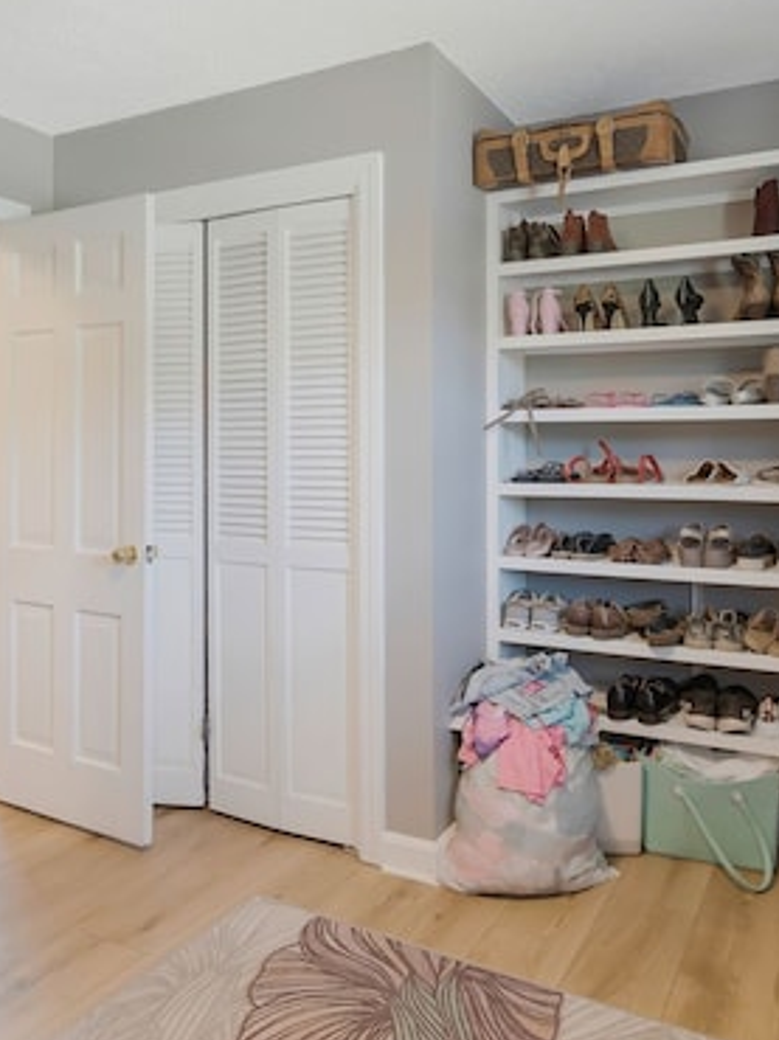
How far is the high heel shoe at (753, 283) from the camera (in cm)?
239.1
